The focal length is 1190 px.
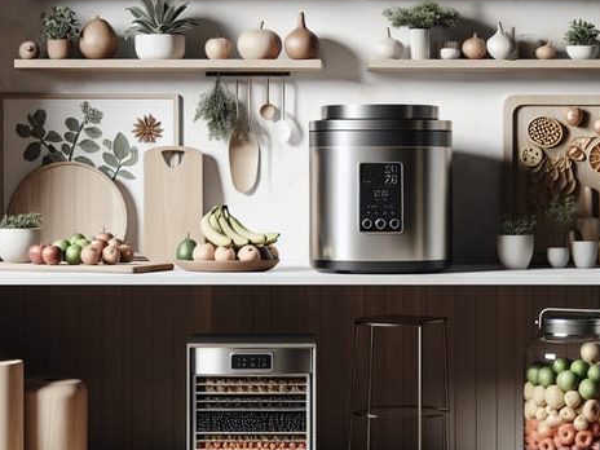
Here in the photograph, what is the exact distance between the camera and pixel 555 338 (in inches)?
154

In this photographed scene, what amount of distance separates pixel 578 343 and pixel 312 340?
2.94 ft

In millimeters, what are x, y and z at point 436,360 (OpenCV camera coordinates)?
(508, 503, 4423)

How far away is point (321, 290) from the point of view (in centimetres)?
440

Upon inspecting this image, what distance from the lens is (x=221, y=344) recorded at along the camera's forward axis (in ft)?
12.5

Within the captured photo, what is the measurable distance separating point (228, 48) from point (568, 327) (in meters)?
1.55

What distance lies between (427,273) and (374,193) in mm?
321

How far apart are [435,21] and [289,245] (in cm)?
98

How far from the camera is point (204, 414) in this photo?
383 cm

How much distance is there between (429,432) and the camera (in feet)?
14.6

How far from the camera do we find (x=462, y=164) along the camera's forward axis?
14.6 ft

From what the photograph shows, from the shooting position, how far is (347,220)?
13.0 ft

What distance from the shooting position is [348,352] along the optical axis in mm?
4424

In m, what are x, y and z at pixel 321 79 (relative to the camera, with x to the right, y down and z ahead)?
(0.08, -0.54, 4.44)

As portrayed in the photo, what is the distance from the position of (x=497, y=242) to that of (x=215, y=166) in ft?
3.53

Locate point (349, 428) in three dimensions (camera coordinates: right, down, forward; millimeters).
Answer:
(183, 751, 4378)

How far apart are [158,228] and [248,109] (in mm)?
555

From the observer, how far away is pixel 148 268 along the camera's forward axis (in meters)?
3.93
